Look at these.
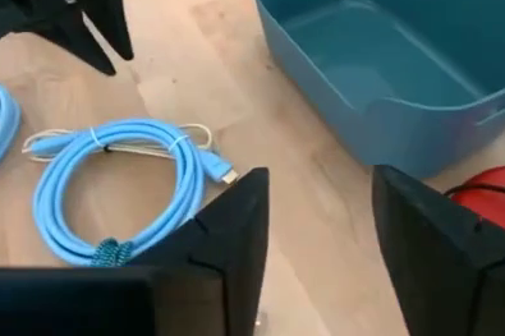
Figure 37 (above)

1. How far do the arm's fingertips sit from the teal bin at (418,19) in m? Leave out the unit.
0.387
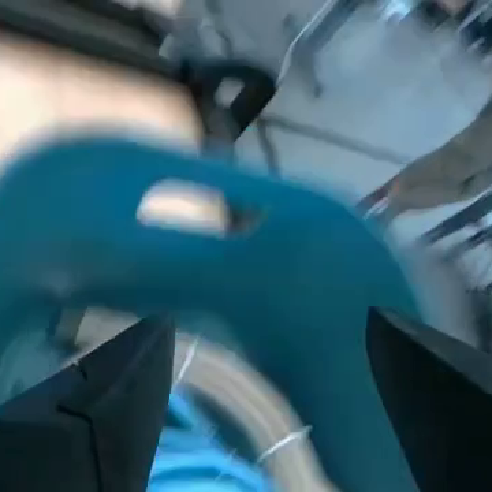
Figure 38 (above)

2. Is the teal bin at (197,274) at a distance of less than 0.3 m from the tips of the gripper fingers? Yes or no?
yes
